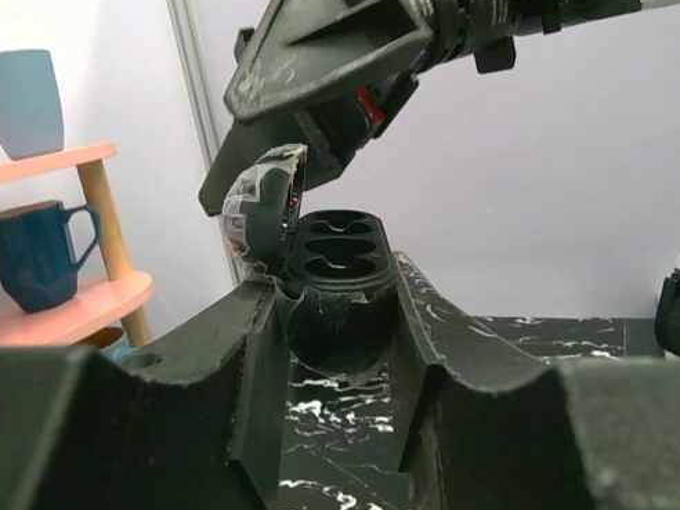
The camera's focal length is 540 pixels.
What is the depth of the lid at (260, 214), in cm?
12.7
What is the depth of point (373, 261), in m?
0.128
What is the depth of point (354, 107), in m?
0.262
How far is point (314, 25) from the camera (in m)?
0.209
